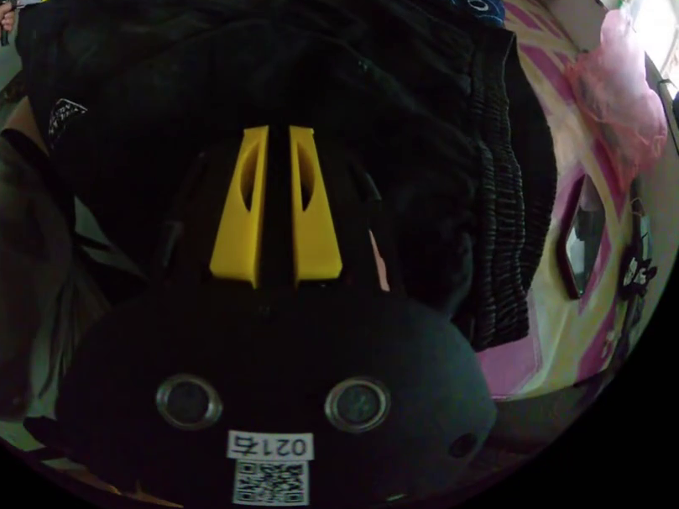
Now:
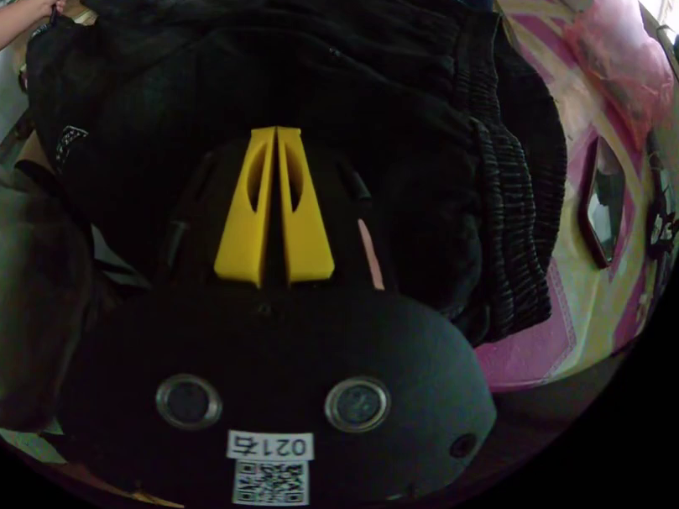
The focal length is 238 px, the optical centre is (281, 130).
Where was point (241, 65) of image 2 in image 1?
[259, 57]
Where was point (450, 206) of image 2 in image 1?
[449, 222]
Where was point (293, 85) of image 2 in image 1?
[311, 86]
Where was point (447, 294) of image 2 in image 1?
[440, 304]
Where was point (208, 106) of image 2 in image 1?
[221, 95]
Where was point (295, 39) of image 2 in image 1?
[318, 39]
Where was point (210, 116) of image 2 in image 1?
[222, 106]
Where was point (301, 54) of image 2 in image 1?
[322, 56]
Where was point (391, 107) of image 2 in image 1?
[405, 122]
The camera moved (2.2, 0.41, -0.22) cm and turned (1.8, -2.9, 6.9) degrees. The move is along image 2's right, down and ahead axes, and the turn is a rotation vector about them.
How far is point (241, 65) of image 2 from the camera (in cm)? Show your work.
Match in image 1: (259, 57)
Lens distortion: small
Corrected for the turn = (259, 57) rotated by (-1.8, 2.9, -6.9) degrees = (263, 68)
Disparity in x = 263 - 241 = 22 px
Pixels from centre = 263 - 281 = -18 px
Depth = (focal length * move right - pixels from centre * move ahead) / disparity = (238 * 2.2 - (-18) * (-0.22)) / 22 = (523.6 - 3.96) / 22 = 519.64 / 22 = 23.6 cm
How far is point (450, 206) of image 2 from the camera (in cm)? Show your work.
Match in image 1: (449, 222)
Lens distortion: too large to triangulate
Depth: about 14.1 cm
